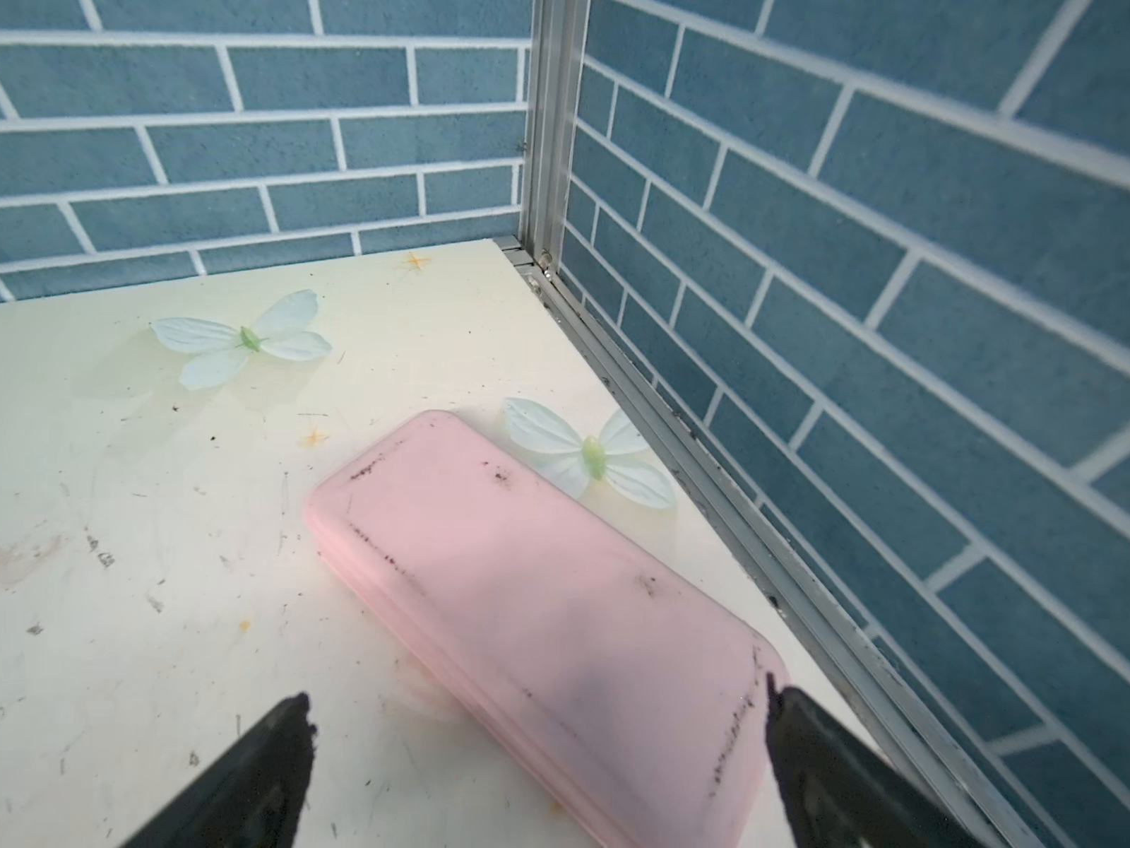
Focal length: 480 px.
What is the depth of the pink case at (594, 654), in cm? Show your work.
Real span ~ 19.5 cm
Endpoints: (379, 442), (750, 807)
Span in the image = sqrt((750 - 379)**2 + (807 - 442)**2) = 520 px
Depth = focal length * real span / span in the image = 480 * 19.5 / 520 = 18.0 cm
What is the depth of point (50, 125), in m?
0.301
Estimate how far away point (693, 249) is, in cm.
31.8
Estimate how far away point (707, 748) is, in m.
0.156
